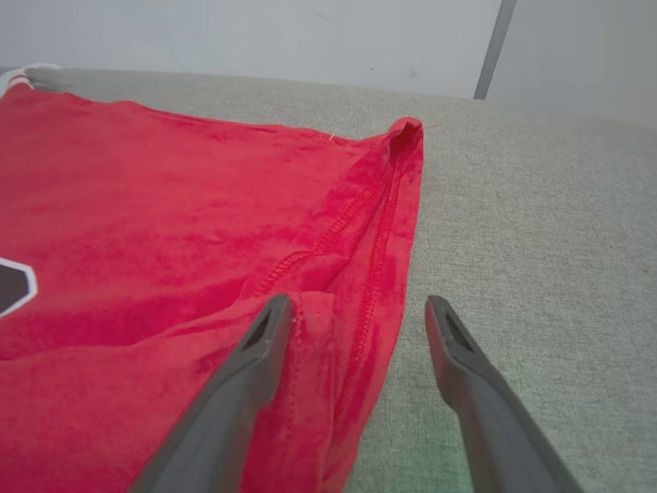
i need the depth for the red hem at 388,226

The camera is 15.9 centimeters from the red hem at 388,226.

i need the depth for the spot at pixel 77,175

The camera is 18.0 centimeters from the spot at pixel 77,175.

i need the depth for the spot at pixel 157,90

The camera is 27.9 centimeters from the spot at pixel 157,90.

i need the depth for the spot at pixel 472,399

The camera is 7.2 centimeters from the spot at pixel 472,399.

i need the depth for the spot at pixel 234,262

The camera is 14.1 centimeters from the spot at pixel 234,262.

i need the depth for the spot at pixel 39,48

The camera is 55.3 centimeters from the spot at pixel 39,48.

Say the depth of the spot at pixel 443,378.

The spot at pixel 443,378 sits about 8.5 centimeters away.

